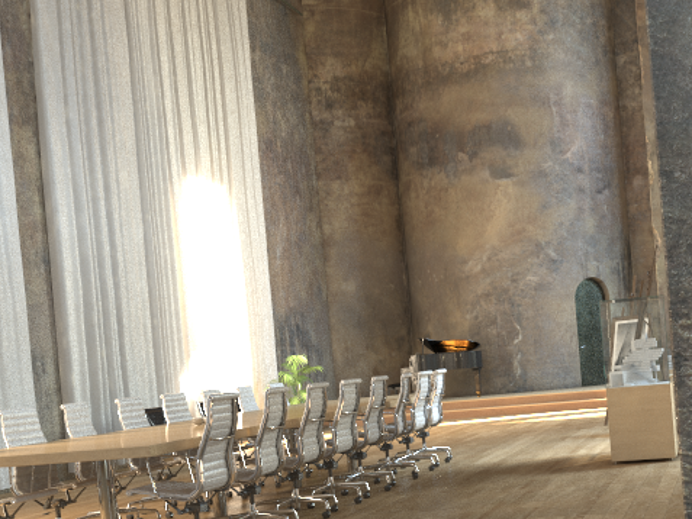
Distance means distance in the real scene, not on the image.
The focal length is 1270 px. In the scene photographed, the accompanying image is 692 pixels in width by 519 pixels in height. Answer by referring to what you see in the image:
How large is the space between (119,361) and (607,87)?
14.0m

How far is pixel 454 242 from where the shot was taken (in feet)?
89.0

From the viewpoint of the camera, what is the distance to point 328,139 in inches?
1113

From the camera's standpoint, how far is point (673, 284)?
5.08 meters

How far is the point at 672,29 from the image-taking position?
16.9ft

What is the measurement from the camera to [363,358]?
28.0m

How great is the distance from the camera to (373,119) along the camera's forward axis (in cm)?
2886

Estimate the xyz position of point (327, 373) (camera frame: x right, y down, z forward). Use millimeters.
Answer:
(-400, 2443, 27263)

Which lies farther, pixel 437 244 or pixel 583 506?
pixel 437 244

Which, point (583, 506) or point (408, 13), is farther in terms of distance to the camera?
point (408, 13)

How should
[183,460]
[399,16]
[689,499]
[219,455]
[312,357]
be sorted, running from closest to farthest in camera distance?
1. [689,499]
2. [219,455]
3. [183,460]
4. [312,357]
5. [399,16]

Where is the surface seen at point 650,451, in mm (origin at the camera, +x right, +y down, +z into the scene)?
(2834, 1778, 11605)

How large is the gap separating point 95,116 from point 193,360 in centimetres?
429

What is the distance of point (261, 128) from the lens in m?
25.1

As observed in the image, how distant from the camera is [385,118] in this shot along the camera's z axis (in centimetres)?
2913

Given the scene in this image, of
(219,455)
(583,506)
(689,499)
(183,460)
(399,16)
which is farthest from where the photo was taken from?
(399,16)

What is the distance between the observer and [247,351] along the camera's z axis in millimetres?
22423

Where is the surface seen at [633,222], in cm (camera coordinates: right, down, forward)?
(627, -80, 2779)

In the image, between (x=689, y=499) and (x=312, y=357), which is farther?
(x=312, y=357)

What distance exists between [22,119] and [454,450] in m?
6.82

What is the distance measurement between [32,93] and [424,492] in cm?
872

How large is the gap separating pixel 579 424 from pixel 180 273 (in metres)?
6.59

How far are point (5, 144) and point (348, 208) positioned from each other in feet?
42.9
